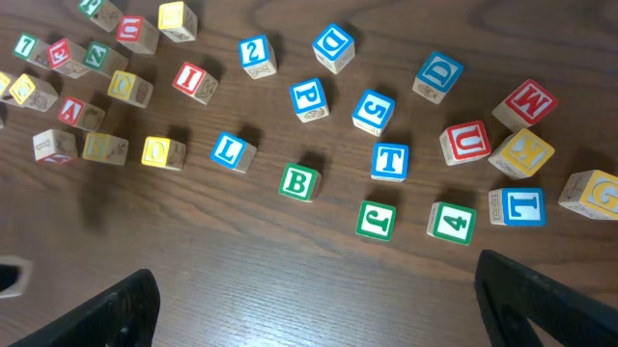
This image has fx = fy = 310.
[request] To move the view from the yellow-faced cube at pixel 164,149 over to the pale block at pixel 54,145, should the frame pan right or left?
[reply] Left
[request] Should someone who says the yellow-faced cube at pixel 164,149 appears left of the gripper in the wrist camera view be corrected?
[reply] No
